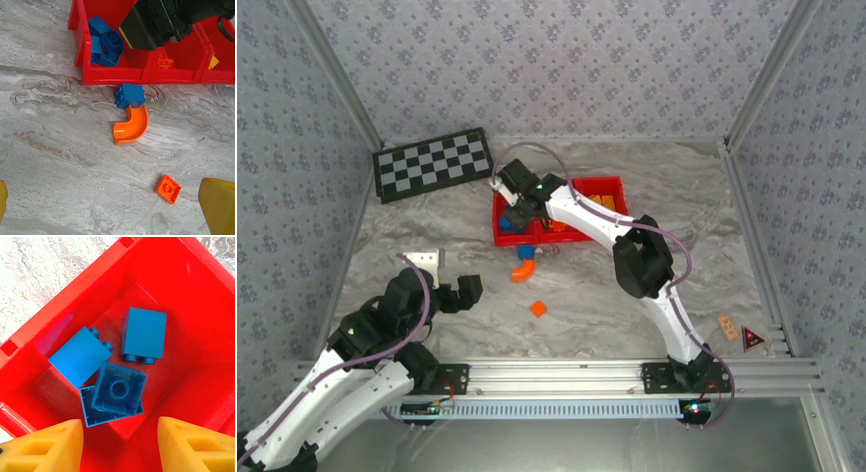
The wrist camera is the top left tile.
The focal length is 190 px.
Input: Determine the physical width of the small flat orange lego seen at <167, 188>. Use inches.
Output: It's about 1.4 in across.
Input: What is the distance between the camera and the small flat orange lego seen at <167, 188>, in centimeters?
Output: 29.8 cm from the camera.
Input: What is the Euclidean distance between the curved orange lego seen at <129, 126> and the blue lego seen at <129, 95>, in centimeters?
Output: I get 5.1 cm.
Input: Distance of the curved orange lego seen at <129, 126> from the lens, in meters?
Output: Roughly 0.315 m.
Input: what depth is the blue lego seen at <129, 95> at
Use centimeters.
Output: The depth is 31.8 cm.
